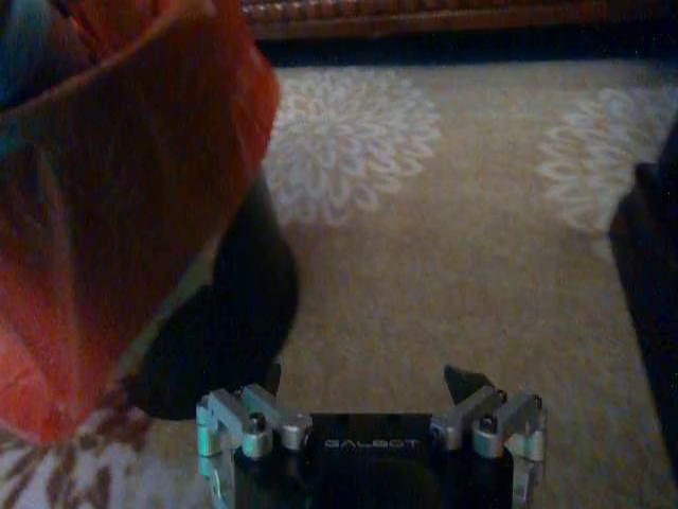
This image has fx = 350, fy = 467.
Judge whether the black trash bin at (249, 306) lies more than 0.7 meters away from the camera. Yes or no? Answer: No
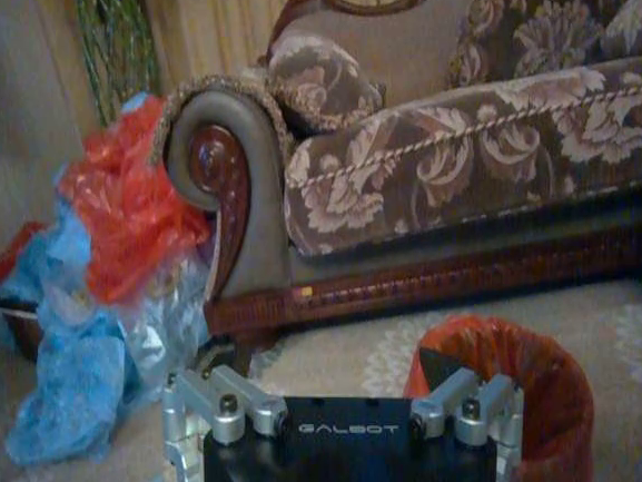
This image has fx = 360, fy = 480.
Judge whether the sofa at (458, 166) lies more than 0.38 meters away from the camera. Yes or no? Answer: Yes
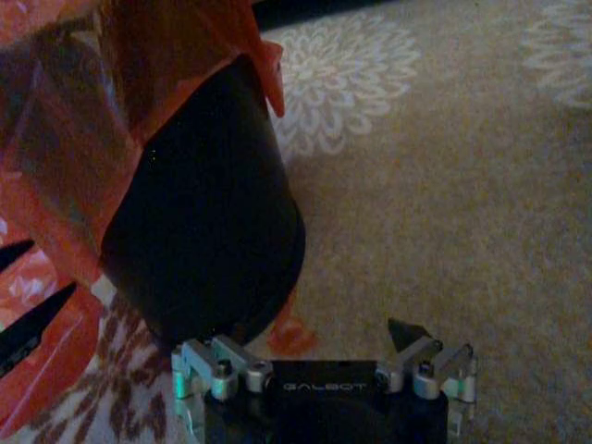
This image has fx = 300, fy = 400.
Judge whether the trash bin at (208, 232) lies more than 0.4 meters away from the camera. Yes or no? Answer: No
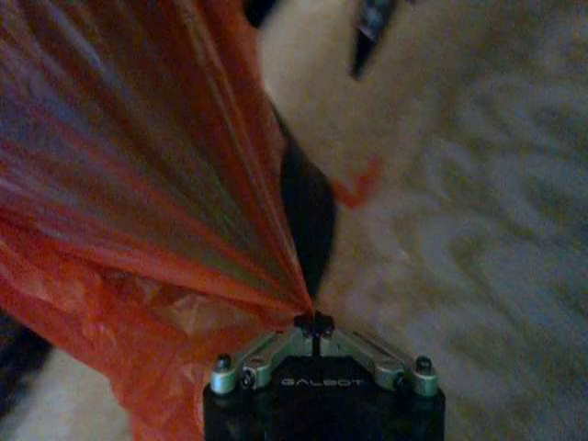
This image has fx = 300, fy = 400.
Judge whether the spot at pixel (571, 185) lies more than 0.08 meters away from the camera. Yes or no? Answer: Yes
